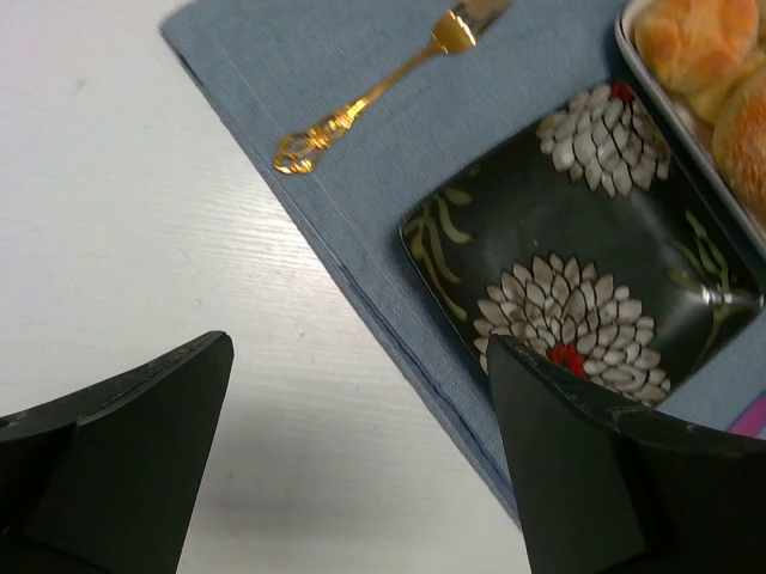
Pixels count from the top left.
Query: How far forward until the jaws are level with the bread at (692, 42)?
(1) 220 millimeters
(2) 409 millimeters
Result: 1
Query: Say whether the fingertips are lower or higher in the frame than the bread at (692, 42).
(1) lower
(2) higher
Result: 1
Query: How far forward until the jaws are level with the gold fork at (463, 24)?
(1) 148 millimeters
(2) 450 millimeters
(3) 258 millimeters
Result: 3
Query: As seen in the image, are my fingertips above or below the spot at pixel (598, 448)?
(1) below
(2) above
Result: 2
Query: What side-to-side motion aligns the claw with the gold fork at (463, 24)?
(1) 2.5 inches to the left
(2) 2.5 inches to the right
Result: 2
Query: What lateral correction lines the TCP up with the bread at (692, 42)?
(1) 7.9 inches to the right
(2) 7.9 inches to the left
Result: 1
